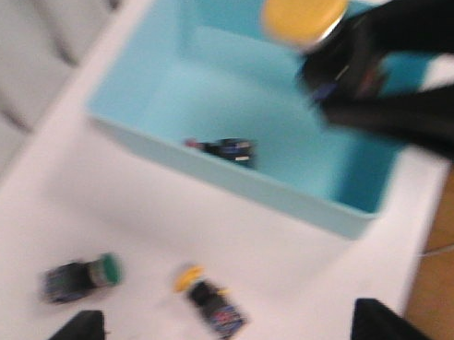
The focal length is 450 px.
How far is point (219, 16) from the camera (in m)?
0.604
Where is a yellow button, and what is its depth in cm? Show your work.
Location: (300, 8)
Edge pixels: (261, 14), (342, 14)
Apparent size = 342 - 261 = 81 px
Actual size: about 3.9 cm
Depth = focal length * actual size / apparent size = 450 * 3.9 / 81 = 21.7 cm
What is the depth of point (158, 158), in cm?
53.2
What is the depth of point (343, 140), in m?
0.530
